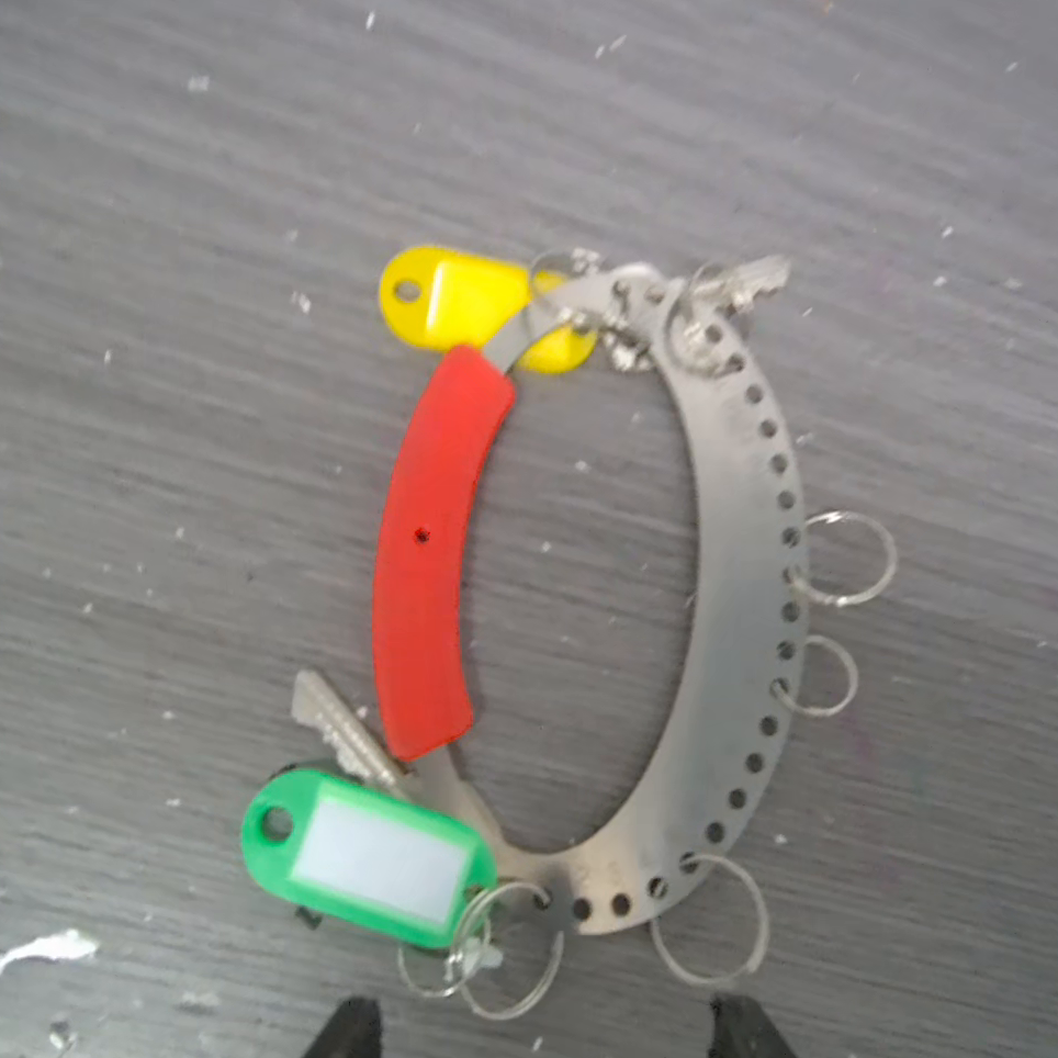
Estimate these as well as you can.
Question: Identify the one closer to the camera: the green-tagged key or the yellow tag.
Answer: The green-tagged key.

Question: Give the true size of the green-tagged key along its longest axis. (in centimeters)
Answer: 4.5 centimeters.

